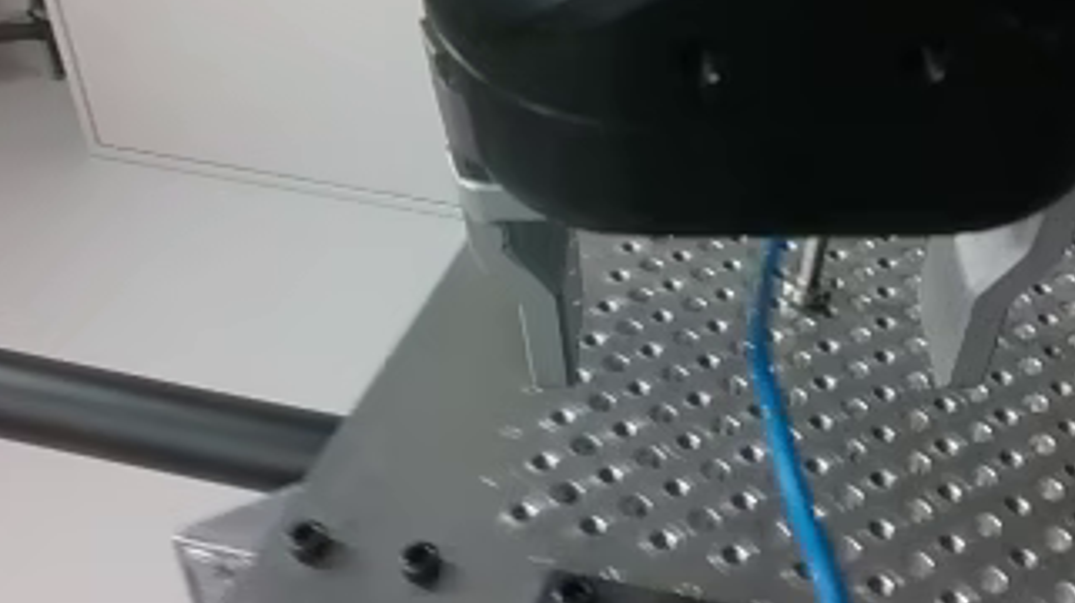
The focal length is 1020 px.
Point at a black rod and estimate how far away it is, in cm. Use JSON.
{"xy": [51, 403], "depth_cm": 34.6}
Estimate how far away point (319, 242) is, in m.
1.54
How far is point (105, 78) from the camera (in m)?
1.58
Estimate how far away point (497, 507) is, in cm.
28.6
